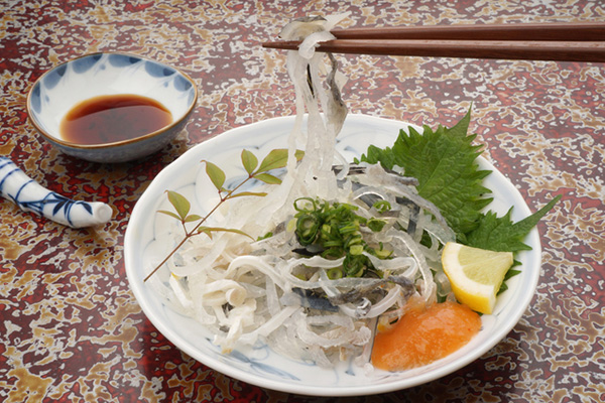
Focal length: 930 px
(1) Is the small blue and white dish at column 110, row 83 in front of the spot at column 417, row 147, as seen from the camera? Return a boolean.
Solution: False
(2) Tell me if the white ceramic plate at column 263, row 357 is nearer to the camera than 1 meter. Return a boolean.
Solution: True
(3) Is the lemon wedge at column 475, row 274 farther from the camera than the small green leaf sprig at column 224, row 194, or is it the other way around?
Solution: The small green leaf sprig
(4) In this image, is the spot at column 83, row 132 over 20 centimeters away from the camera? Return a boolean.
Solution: True
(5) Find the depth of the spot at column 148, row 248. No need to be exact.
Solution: About 46 centimeters
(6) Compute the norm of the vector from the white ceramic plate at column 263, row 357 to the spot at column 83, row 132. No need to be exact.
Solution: About 20 centimeters
